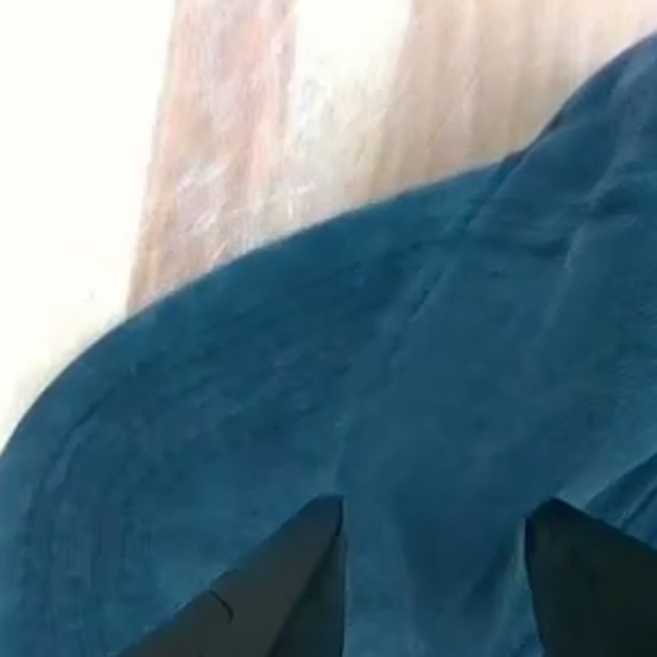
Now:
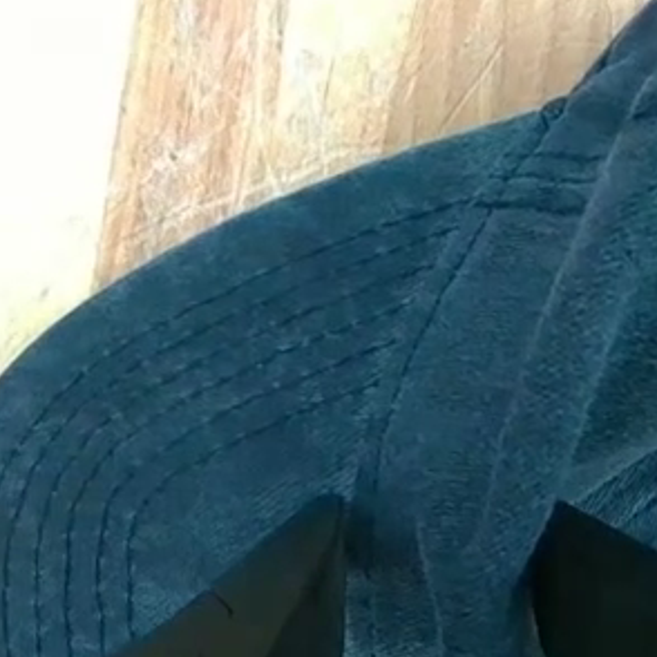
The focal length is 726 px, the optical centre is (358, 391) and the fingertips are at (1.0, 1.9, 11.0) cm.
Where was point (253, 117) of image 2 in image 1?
[266, 138]
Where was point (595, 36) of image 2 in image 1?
[556, 70]
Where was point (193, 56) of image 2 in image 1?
[215, 88]
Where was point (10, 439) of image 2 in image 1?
[51, 442]
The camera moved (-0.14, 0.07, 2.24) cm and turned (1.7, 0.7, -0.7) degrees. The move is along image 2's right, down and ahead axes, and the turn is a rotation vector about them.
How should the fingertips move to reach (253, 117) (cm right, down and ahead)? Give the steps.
Same point in image 1: (266, 138)
Lens distortion: small
Without the rotation = (266, 138) rotated by (-1.7, -0.7, 0.7) degrees = (261, 160)
Shift in y = 160 - 117 = 43 px
Pixels from centre = 160 - 391 = -231 px
Depth = (focal length * move down - pixels from centre * move ahead) / shift = (726 * 0.07 - (-231) * 2.24) / 43 = (50.82 - (-517.44)) / 43 = 568.26 / 43 = 13.2 cm
Right of the camera = (x - centre x) * depth / focal length = (253 - 358) * 13.2 / 726 = -1.9 cm
Down from the camera = (y - centre y) * depth / focal length = (117 - 391) * 13.2 / 726 = -5.0 cm
From the fingertips = (right, down, depth) - fingertips = (-1.9, -5.0, 13.2) - (1.0, 1.9, 11.0) = (-2.9, -6.9, 2.2) cm
Is that point where the fingertips would close? no
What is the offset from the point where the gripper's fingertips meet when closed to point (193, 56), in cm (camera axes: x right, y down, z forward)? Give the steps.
Same point in image 1: (215, 88)
Lens distortion: small
Without the rotation = (215, 88) rotated by (-1.7, -0.7, 0.7) degrees = (211, 111)
Shift in y = 111 - 56 = 55 px
Pixels from centre = 111 - 391 = -280 px
Depth = (focal length * move down - pixels from centre * move ahead) / shift = (726 * 0.07 - (-280) * 2.24) / 55 = (50.82 - (-627.2)) / 55 = 678.02 / 55 = 12.3 cm
Right of the camera = (x - centre x) * depth / focal length = (193 - 358) * 12.3 / 726 = -2.8 cm
Down from the camera = (y - centre y) * depth / focal length = (56 - 391) * 12.3 / 726 = -5.7 cm
From the fingertips = (right, down, depth) - fingertips = (-2.8, -5.7, 12.3) - (1.0, 1.9, 11.0) = (-3.8, -7.6, 1.3) cm
Is that point where the fingertips would close? no
